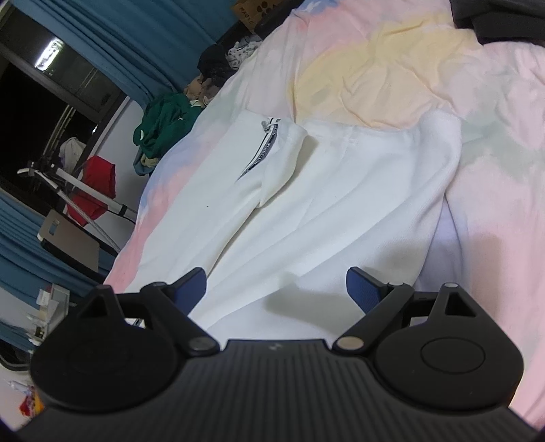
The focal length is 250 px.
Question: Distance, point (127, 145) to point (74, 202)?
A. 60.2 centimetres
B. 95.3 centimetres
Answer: A.

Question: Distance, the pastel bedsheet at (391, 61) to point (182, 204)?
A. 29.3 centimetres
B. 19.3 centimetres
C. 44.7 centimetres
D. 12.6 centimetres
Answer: C.

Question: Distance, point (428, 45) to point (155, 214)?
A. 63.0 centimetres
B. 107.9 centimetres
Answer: A.

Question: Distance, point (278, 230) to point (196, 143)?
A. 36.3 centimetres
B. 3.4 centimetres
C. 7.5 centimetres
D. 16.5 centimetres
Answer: A.

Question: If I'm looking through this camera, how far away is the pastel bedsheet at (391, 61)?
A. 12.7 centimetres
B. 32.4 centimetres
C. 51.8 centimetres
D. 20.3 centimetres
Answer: B.

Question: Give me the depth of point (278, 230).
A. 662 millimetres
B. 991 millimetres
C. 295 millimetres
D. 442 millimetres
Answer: C.

